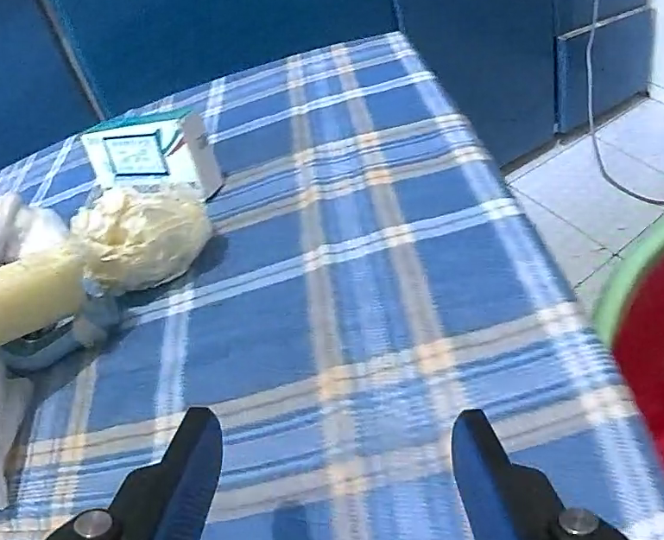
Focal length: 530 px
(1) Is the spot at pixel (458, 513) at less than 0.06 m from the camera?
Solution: no
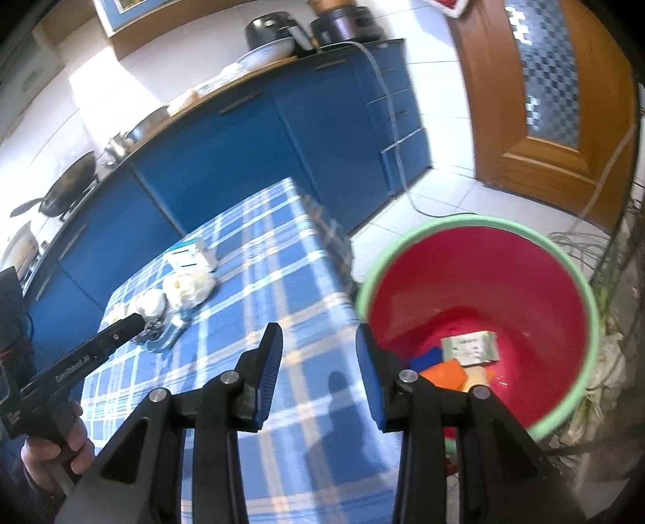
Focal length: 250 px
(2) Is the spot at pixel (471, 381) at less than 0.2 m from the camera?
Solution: no
